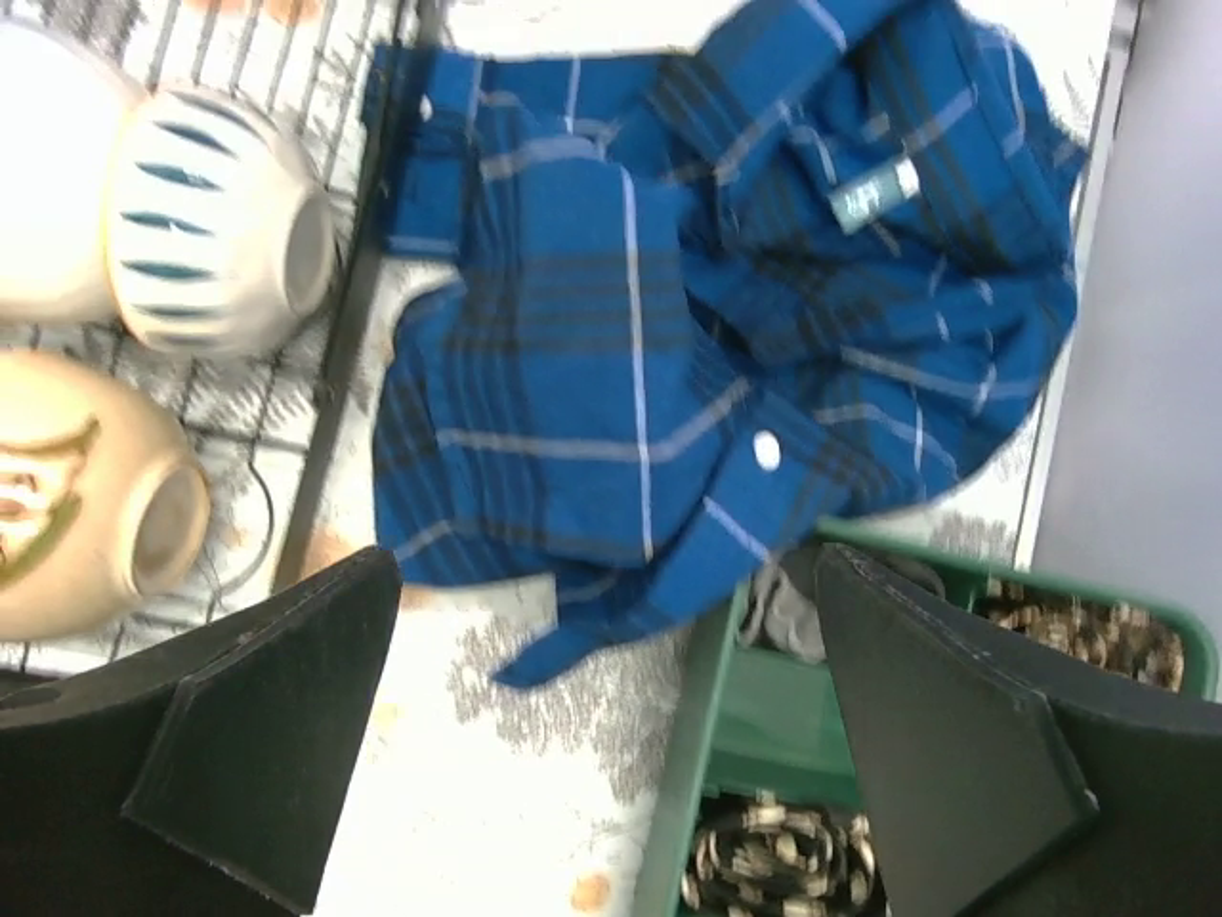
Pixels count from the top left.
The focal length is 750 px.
Quick check: width of the striped bowl at (x=218, y=205)? Roughly is fine.
=> 0.09 meters or so.
please estimate depth for the striped bowl at (x=218, y=205)
Roughly is fine.
=> It's about 0.27 meters away.
Estimate the true distance between the beige bowl at (x=104, y=488) and the green compartment tray at (x=757, y=717). Roughly is fine.
=> Around 0.32 meters, point to point.
Compare the depth of the beige bowl at (x=104, y=488) and the green compartment tray at (x=757, y=717); which is closer to the camera?
=> The beige bowl sits closer.
